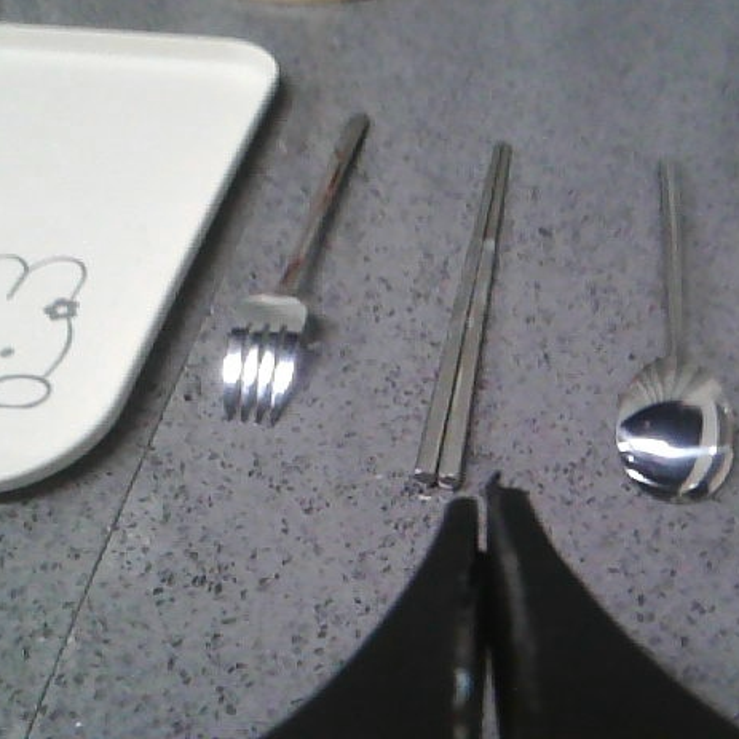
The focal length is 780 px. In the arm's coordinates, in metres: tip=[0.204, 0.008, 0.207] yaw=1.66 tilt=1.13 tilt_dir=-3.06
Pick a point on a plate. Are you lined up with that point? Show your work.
Plate: at (107, 136)
Where the gripper would land if lowered straight down: below the image
Error right in the image ≈ -0.166 m
Error up in the image ≈ 0.253 m
Image right, in the arm's axes = (cos(yaw), sin(yaw)) = (cos(1.66), sin(1.66)) = (-0.089, 0.996)
Image up, in the arm's axes = (-sin(yaw), cos(yaw)) = (-0.996, -0.089)
Move = error right * image right + error up * image up = -0.166 * (-0.089, 0.996) + 0.253 * (-0.996, -0.089) = (-0.237, -0.188) m
New position = tip + move = (0.204, 0.008) + (-0.237, -0.188) = (-0.033, -0.180) m
Distance to move = sqrt((-0.237)^2 + (-0.188)^2) = 0.303 m
Lined up (within 0.02 m)? 0.303 >= 0.02, so no
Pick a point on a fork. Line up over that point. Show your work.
Fork: at (264, 347)
Where the gripper would land if lowered straight down: below the image
Error right in the image ≈ -0.076 m
Error up in the image ≈ 0.128 m
Image right, in the arm's axes = (cos(yaw), sin(yaw)) = (cos(1.66), sin(1.66)) = (-0.089, 0.996)
Image up, in the arm's axes = (-sin(yaw), cos(yaw)) = (-0.996, -0.089)
Move = error right * image right + error up * image up = -0.076 * (-0.089, 0.996) + 0.128 * (-0.996, -0.089) = (-0.121, -0.087) m
New position = tip + move = (0.204, 0.008) + (-0.121, -0.087) = (0.083, -0.079) m
Distance to move = sqrt((-0.121)^2 + (-0.087)^2) = 0.149 m
Already lined up (within 0.02 m)? 0.149 >= 0.02, so no
